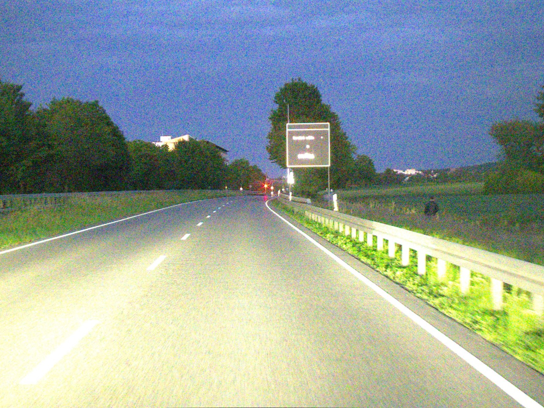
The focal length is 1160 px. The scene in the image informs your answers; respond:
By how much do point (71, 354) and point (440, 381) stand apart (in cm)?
336

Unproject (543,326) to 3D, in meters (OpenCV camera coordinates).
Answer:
(2.84, 1.27, 12.22)

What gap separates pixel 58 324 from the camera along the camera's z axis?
41.1ft

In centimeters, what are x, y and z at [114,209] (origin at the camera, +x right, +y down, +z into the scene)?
(-712, 23, 5243)

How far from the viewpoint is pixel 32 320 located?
12.8 m

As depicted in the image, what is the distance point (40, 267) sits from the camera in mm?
20705

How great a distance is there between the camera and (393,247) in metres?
26.3

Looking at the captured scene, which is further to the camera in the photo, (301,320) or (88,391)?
(301,320)

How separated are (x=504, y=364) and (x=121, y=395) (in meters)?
3.43

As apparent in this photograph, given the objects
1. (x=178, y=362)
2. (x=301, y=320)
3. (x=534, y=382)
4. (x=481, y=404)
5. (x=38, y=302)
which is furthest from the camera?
(x=38, y=302)

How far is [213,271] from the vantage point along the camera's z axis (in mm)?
20114

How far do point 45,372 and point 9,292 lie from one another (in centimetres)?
684

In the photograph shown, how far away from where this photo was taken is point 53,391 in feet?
27.9

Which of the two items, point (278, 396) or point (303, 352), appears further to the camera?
point (303, 352)

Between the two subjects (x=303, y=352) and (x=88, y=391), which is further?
(x=303, y=352)

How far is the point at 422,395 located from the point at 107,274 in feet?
37.2

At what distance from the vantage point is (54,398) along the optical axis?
8228mm

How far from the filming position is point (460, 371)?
972 cm

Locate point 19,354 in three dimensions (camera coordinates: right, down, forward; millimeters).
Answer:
(-2250, 1336, 10357)

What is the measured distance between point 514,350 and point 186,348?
308 cm

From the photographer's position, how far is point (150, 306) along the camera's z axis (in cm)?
1445

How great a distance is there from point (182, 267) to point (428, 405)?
1304 centimetres

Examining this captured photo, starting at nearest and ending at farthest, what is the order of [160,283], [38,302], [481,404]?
[481,404] < [38,302] < [160,283]
